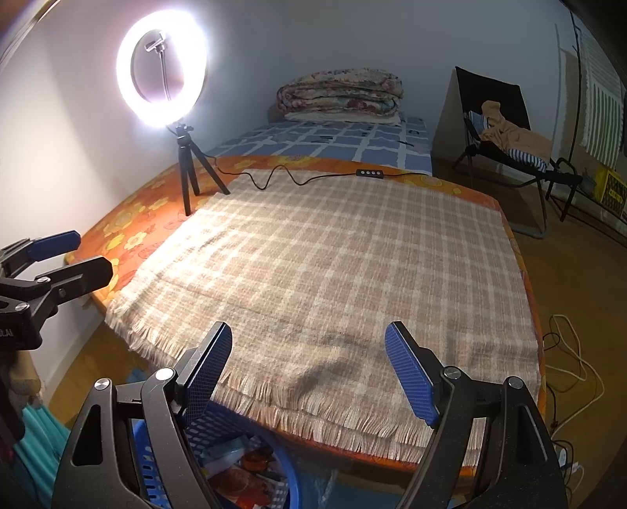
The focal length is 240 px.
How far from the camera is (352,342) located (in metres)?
0.251

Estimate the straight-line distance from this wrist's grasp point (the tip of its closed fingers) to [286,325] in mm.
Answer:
156

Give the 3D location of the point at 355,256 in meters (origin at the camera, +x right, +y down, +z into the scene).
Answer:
(0.069, -0.006, 0.353)

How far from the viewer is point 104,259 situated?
0.340 ft

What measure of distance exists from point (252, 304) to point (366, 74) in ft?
4.238

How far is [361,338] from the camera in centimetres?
25.0

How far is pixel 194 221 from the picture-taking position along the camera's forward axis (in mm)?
466

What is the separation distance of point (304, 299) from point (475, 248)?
31.1 cm

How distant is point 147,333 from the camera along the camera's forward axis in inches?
10.82

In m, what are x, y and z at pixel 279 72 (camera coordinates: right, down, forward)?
(-0.209, -1.353, 1.338)

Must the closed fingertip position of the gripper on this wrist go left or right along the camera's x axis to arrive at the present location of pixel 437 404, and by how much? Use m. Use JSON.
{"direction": "right", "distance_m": 0.042}

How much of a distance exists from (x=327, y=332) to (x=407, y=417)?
13.0cm

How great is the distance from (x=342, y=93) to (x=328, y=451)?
4.797 ft

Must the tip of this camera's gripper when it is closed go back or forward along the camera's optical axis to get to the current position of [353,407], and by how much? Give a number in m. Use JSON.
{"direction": "forward", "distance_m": 0.075}

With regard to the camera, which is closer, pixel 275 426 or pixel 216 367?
pixel 216 367

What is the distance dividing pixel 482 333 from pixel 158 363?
0.417m

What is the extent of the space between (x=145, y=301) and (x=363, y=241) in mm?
363

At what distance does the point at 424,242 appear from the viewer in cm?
36.8

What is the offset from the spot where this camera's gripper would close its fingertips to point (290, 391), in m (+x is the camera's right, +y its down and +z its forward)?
(-0.019, 0.096, 0.088)

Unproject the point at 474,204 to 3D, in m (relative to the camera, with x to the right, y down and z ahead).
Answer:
(0.377, -0.126, 0.445)

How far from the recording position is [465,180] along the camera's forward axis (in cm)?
125.2

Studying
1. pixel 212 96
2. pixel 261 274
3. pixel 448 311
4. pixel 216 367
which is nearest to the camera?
pixel 216 367

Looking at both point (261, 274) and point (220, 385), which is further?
point (261, 274)

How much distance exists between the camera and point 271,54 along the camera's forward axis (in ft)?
3.887

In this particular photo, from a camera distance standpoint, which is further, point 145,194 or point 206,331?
point 145,194

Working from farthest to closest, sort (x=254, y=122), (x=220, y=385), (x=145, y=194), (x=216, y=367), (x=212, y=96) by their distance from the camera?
(x=254, y=122), (x=212, y=96), (x=145, y=194), (x=220, y=385), (x=216, y=367)

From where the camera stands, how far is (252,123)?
4.181ft
